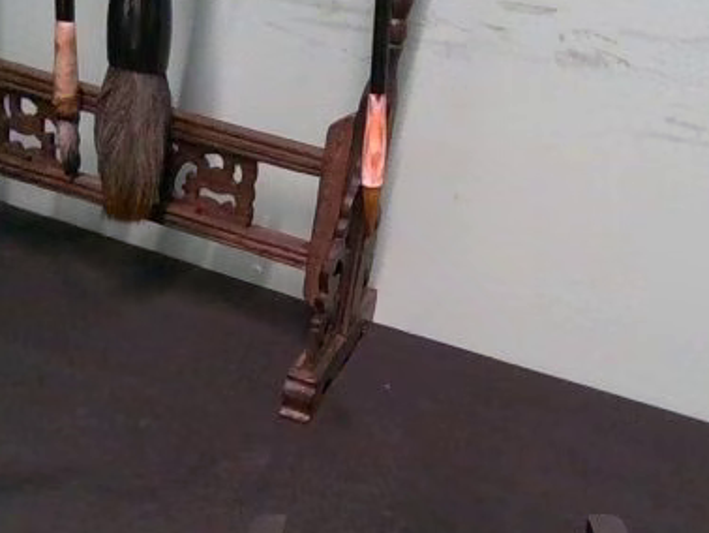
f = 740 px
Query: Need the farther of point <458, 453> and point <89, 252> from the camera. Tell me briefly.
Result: Probably point <89, 252>.
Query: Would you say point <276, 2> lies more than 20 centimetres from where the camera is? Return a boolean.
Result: True
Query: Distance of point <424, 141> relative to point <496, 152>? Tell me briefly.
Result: It's about 3.5 centimetres.
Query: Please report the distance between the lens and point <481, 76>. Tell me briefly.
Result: That's 33.8 centimetres.
